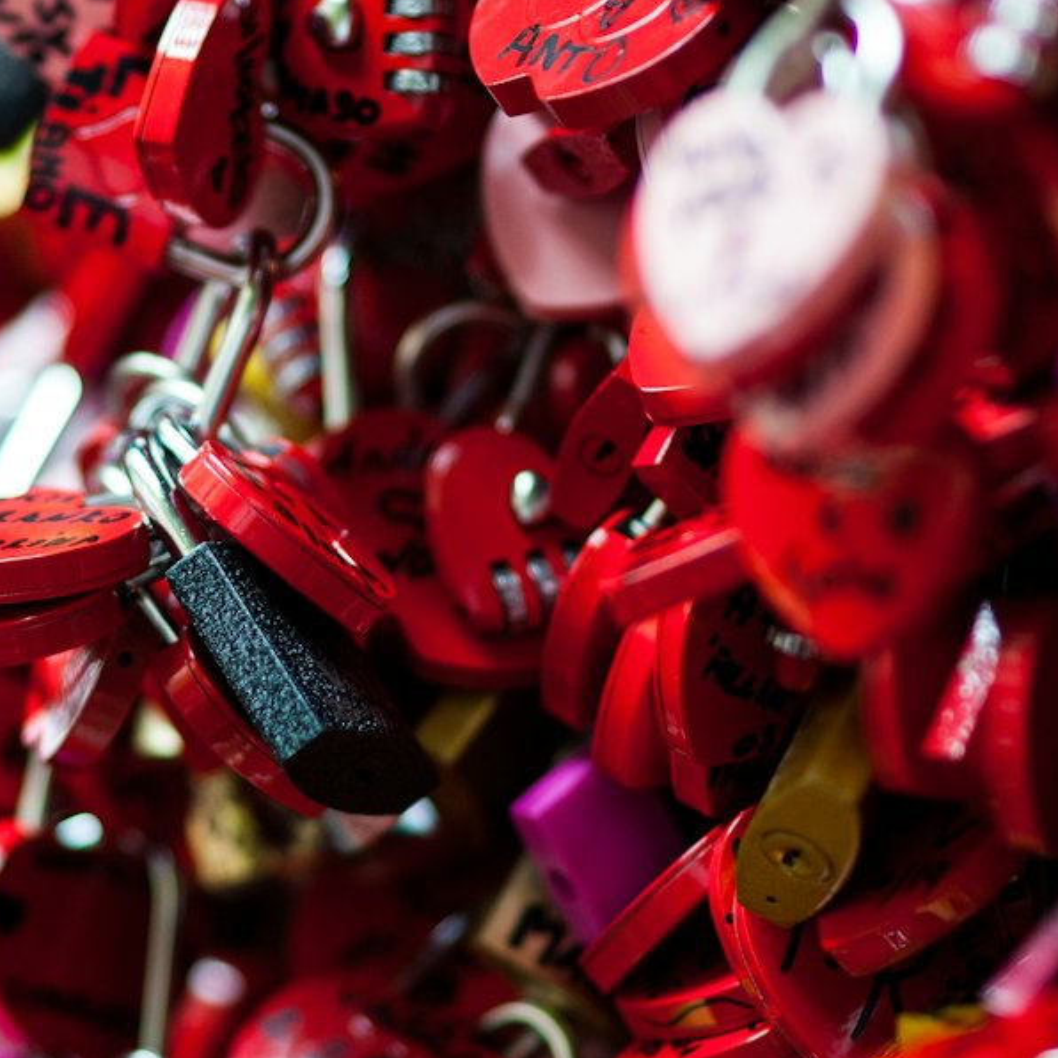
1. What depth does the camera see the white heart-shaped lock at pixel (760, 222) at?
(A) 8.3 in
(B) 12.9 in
(B)
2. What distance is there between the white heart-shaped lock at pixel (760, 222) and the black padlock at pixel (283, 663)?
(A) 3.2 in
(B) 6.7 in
(A)
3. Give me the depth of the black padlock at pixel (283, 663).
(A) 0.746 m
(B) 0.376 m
(B)
